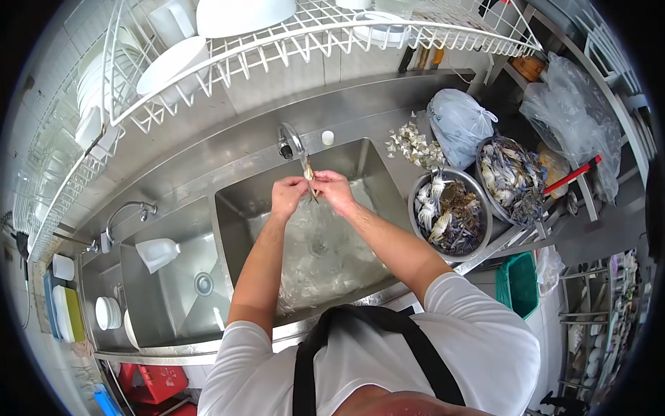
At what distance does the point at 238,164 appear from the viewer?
74.1 cm

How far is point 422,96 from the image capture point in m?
0.809

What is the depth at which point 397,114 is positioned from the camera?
0.801m

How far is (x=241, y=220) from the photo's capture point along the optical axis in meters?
0.902

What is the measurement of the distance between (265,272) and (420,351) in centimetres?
31.6

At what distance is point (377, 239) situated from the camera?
1.457 ft

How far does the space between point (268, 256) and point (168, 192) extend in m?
0.622

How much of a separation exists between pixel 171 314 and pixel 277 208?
92.0 centimetres

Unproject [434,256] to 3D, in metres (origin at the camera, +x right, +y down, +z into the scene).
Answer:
(0.195, 0.093, 0.375)

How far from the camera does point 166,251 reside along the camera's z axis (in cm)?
74.9

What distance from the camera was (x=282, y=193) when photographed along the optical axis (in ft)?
1.627

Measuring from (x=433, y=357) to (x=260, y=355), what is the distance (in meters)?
0.225

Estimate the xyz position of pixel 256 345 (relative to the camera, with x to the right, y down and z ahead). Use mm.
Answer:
(-113, 203, 259)

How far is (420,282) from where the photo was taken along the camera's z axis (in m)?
0.347

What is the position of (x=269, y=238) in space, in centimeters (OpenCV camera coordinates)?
(-13.5, 6.5, 44.5)

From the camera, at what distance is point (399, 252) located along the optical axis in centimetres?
40.7
